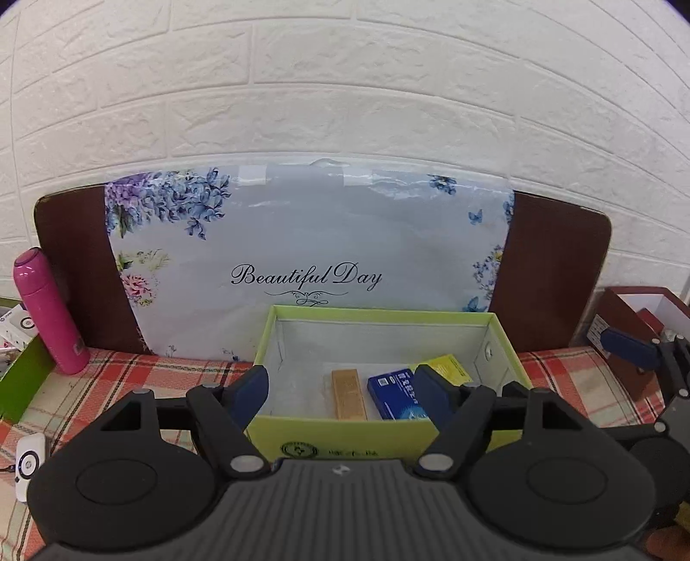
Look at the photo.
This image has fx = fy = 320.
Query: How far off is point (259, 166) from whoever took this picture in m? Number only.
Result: 0.302
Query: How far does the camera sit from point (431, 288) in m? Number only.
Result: 0.378
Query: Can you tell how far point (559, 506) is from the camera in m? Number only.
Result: 0.039
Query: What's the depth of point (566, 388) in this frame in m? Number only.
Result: 0.368
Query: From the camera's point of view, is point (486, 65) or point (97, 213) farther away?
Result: point (97, 213)
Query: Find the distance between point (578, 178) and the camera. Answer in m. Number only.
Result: 0.330
